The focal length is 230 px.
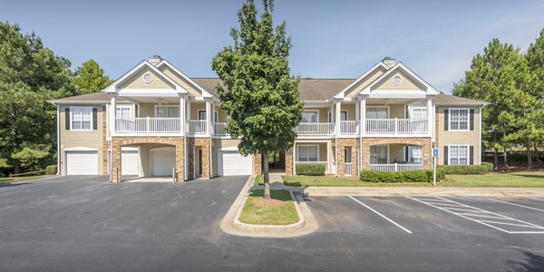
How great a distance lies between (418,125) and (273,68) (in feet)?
47.0

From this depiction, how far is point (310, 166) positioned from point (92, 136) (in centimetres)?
1907

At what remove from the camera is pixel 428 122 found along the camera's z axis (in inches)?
679

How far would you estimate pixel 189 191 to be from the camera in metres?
13.1

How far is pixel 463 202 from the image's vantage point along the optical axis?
37.1 ft

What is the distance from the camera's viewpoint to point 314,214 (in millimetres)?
9094

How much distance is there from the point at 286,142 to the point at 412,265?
577 cm

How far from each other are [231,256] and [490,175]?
24018 millimetres

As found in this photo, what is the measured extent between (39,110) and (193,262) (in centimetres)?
2467

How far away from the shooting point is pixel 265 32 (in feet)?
30.2

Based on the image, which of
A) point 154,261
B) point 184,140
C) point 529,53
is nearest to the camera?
point 154,261

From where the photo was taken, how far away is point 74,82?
113ft

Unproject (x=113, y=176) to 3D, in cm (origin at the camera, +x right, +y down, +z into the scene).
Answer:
(-1108, 283, 1614)

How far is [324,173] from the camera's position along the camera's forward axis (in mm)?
19250

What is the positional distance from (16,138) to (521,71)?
46.8m

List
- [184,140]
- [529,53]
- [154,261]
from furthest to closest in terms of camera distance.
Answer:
[529,53] > [184,140] > [154,261]

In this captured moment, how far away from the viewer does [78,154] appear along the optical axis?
2020cm

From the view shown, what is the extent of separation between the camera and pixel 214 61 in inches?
372

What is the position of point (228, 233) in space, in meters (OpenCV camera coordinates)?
(-1.35, 2.99, 7.07)

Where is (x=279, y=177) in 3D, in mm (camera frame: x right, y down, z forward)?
(605, 3240, 18094)

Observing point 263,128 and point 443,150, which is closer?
point 263,128

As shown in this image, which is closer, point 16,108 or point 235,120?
point 235,120

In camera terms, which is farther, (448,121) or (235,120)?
(448,121)
